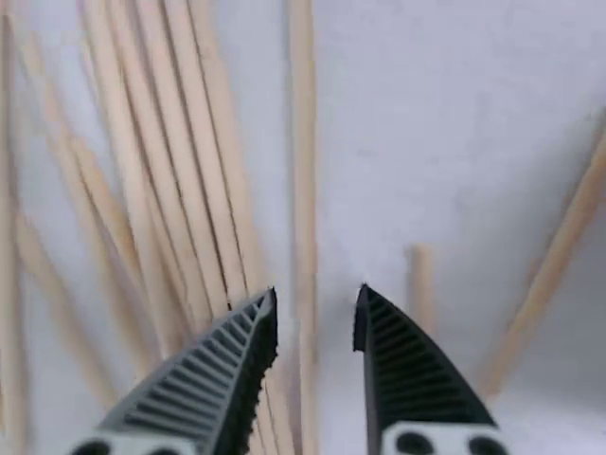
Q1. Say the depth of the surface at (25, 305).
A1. 155 mm

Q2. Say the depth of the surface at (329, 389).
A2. 153 mm

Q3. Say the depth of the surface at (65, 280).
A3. 158 mm

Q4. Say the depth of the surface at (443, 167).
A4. 123 mm

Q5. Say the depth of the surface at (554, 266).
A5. 128 mm

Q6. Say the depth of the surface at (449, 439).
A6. 82 mm

